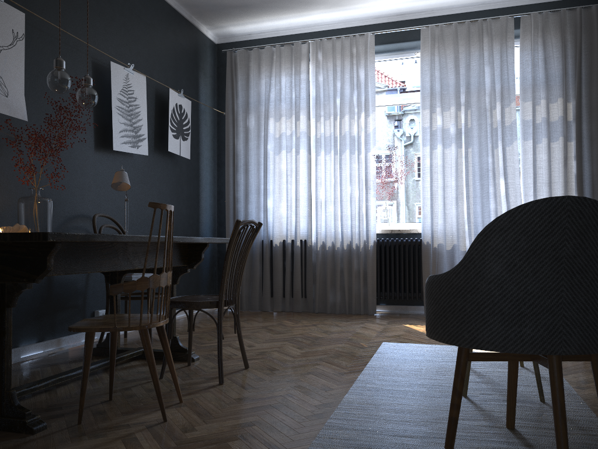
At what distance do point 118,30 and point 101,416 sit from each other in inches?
124

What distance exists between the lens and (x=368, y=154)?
5078mm

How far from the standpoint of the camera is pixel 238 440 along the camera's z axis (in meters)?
1.80

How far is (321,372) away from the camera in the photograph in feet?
9.05

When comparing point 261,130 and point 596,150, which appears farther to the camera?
point 261,130

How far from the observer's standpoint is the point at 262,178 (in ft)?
17.9

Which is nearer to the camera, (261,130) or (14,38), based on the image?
(14,38)

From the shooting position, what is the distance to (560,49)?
15.3ft

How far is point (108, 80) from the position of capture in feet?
13.0

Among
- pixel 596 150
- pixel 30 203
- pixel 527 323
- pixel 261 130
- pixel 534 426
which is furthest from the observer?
pixel 261 130

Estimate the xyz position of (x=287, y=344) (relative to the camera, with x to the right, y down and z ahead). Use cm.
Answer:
(-8, 77, 355)

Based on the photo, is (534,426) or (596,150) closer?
(534,426)

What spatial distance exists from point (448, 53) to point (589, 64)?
47.9 inches

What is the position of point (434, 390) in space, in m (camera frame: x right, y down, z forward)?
(0.63, 0.73, 2.40)

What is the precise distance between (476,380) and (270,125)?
3636 mm

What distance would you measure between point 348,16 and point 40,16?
3.02 metres

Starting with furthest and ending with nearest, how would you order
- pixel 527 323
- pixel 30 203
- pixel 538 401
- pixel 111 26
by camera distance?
pixel 111 26 → pixel 30 203 → pixel 538 401 → pixel 527 323

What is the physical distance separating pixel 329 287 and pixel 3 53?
336 centimetres

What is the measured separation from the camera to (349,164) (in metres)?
5.17

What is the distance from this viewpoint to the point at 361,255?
16.6 feet

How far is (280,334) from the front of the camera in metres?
3.96

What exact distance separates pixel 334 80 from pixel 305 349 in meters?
2.93

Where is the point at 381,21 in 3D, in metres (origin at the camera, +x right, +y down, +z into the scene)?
(0.84, -2.14, 5.27)
